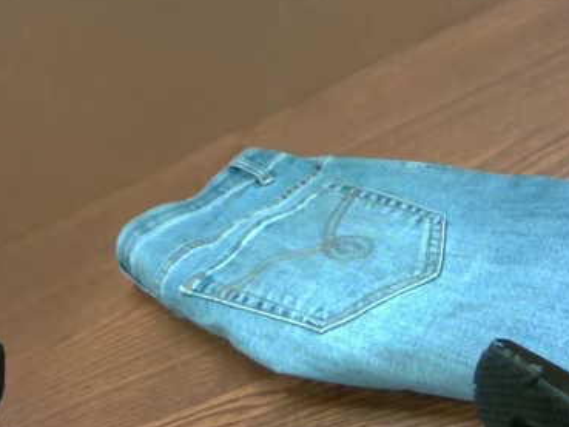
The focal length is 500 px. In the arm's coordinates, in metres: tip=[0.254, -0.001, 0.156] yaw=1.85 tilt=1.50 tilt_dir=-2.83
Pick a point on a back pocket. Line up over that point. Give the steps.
Back pocket: pixel (340, 252)
Spot straight below the gripper: below the picture
Offset right in the picture ≈ 0.003 m
Offset up in the picture ≈ 0.175 m
Picture right, in the arm's axes = (cos(yaw), sin(yaw)) = (cos(1.85), sin(1.85)) = (-0.276, 0.961)
Picture up, in the arm's axes = (-sin(yaw), cos(yaw)) = (-0.961, -0.276)
Move = offset right × picture right + offset up × picture up = 0.003 × (-0.276, 0.961) + 0.175 × (-0.961, -0.276) = (-0.169, -0.045) m
New position = tip + move = (0.254, -0.001) + (-0.169, -0.045) = (0.085, -0.046) m
Length of the move = √((-0.169)² + (-0.045)²) = 0.175 m
Lined up already (within 0.02 m)? 0.175 ≥ 0.02, so no
